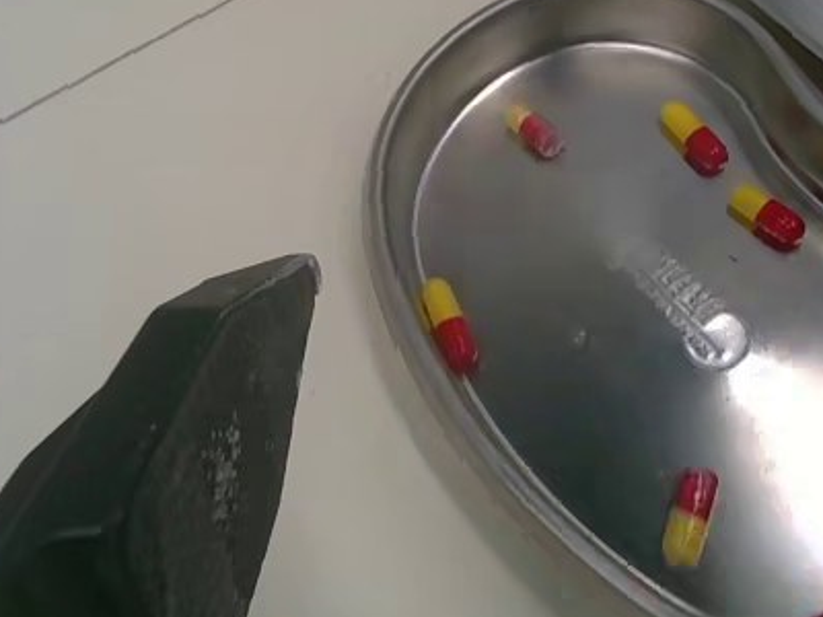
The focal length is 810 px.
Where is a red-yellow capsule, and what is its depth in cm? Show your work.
Pixel: (772, 223)
Edge pixels: (736, 194), (800, 242)
Size in pixels = sqrt((800 - 736)^2 + (242 - 194)^2) = 80 px
Actual size ≈ 2.0 cm
Distance from the camera = focal length * actual size / size in pixels = 810 * 2.0 / 80 = 20.2 cm
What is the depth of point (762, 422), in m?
0.177
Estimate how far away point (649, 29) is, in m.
0.228
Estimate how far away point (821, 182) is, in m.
0.200
